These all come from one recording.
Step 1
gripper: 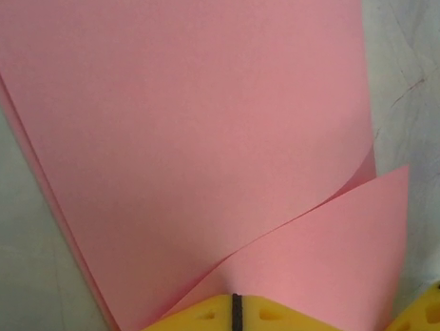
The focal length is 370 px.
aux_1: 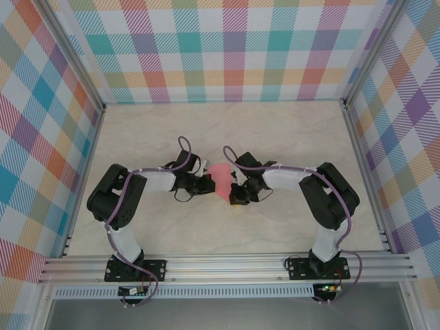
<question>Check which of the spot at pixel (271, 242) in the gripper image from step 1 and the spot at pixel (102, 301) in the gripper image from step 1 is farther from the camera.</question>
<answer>The spot at pixel (271, 242) in the gripper image from step 1.</answer>
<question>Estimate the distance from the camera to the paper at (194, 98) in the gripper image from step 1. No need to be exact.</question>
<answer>About 81 mm.</answer>
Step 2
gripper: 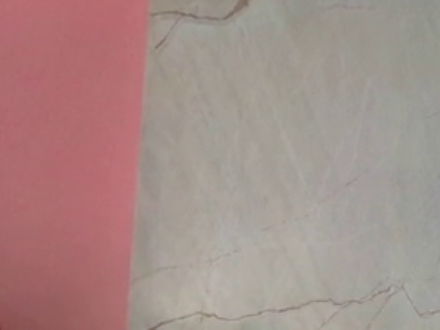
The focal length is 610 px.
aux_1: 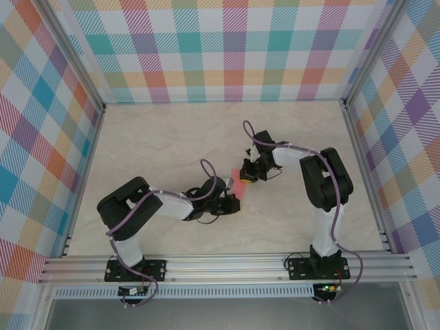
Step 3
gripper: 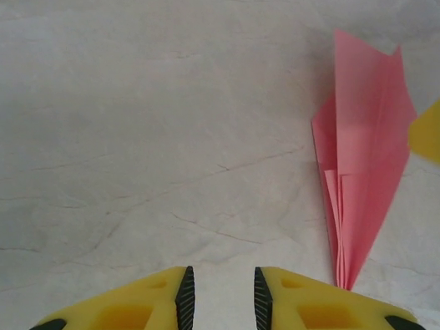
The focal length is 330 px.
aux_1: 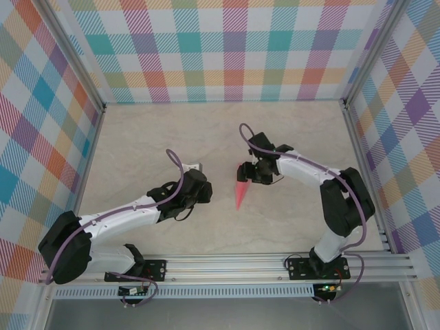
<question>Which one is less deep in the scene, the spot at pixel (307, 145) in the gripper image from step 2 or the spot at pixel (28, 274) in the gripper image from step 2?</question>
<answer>The spot at pixel (28, 274) in the gripper image from step 2.</answer>
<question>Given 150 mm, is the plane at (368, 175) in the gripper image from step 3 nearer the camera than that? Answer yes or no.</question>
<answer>No.</answer>
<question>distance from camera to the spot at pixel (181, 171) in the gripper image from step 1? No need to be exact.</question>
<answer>About 81 mm.</answer>
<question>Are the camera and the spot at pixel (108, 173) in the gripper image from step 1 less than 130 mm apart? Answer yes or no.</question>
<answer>Yes.</answer>
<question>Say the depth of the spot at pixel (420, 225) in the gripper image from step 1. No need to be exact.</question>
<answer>About 158 mm.</answer>
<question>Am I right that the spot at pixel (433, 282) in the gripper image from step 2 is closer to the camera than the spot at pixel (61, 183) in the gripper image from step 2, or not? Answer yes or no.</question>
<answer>No.</answer>
